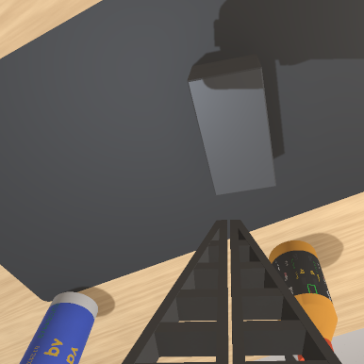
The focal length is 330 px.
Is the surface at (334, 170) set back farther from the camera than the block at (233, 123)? yes
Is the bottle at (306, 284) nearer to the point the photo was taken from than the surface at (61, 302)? yes
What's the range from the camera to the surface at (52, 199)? about 34.0 centimeters
